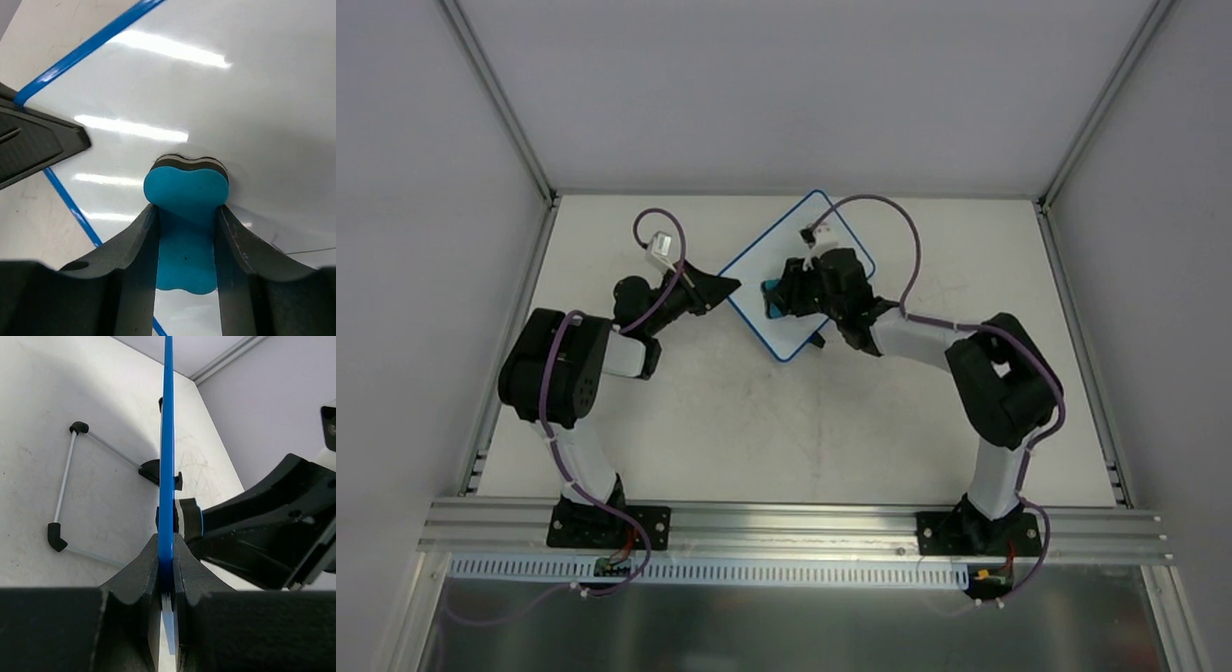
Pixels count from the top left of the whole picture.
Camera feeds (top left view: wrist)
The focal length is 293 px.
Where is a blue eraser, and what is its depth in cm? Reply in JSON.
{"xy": [185, 190], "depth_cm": 13.6}
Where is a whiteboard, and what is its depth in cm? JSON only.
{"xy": [308, 106], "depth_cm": 13.2}
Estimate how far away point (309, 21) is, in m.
0.12
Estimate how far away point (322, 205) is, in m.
0.15
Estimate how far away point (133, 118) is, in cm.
14.9
